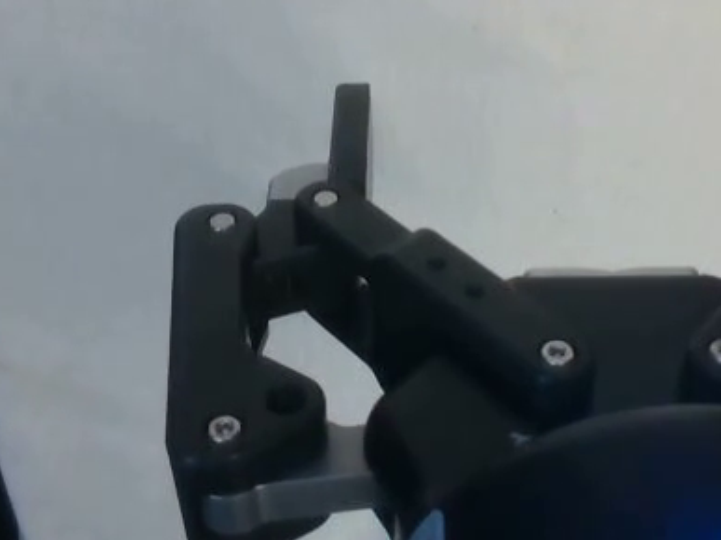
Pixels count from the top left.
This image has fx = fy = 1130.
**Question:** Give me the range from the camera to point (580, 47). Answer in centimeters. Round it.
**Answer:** 48 cm

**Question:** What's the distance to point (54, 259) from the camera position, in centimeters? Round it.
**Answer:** 58 cm

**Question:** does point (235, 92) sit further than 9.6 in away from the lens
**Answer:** yes

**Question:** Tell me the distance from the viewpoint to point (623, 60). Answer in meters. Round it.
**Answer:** 0.48 m

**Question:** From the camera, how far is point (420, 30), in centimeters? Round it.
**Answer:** 48 cm

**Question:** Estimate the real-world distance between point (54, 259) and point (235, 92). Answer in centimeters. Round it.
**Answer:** 14 cm

